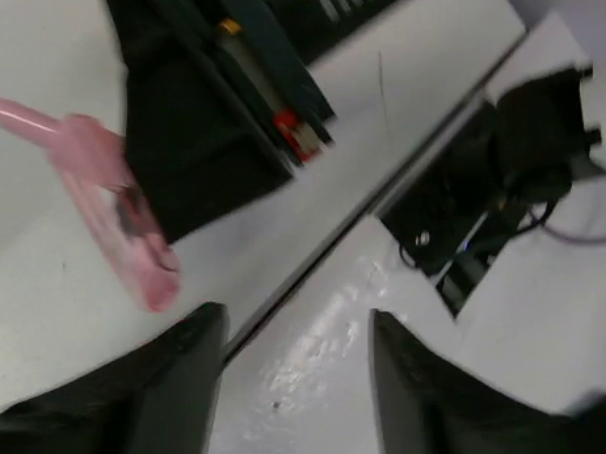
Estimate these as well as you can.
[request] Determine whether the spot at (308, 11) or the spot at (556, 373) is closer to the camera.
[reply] the spot at (308, 11)
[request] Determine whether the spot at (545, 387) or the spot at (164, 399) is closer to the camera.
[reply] the spot at (164, 399)
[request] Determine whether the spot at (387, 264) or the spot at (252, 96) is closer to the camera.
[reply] the spot at (252, 96)
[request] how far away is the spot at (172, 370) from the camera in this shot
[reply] ~11 centimetres
